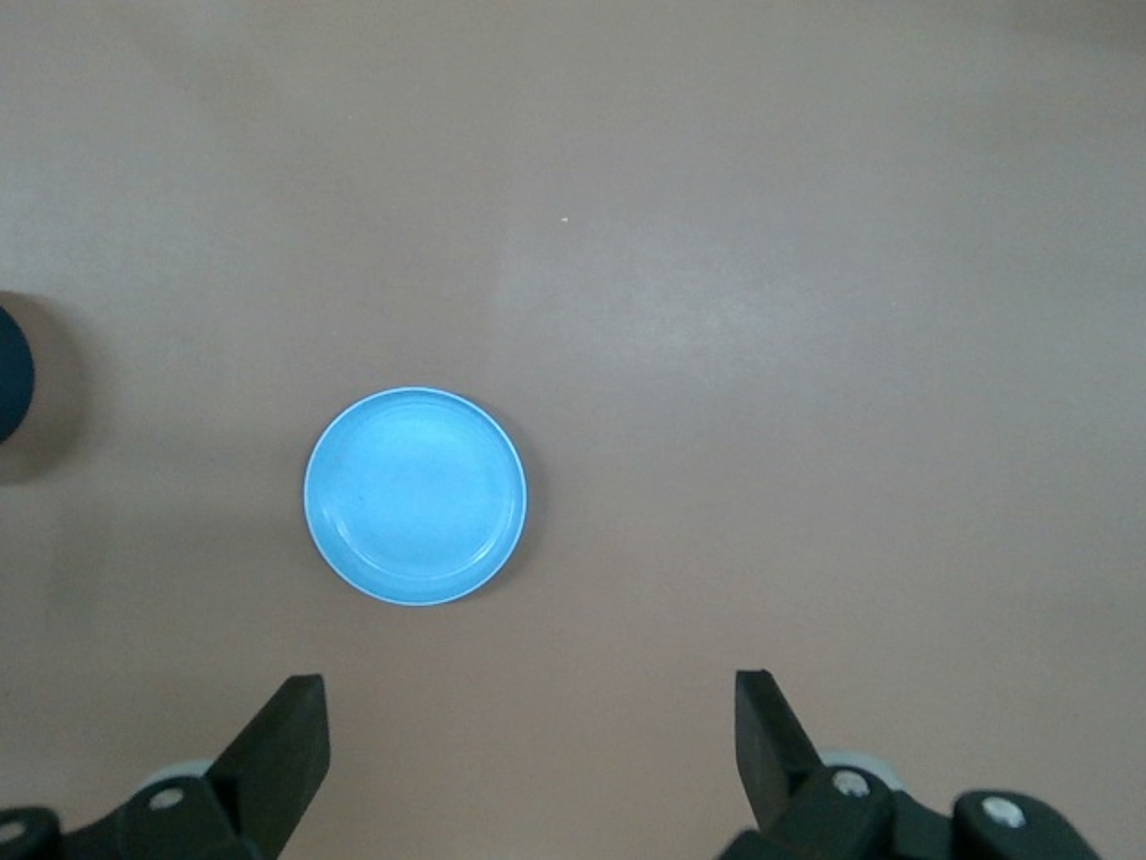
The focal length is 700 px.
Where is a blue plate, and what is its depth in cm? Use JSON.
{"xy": [416, 475], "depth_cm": 63.2}
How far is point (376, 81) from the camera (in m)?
0.607
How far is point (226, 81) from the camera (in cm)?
60.3
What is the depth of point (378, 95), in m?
0.608
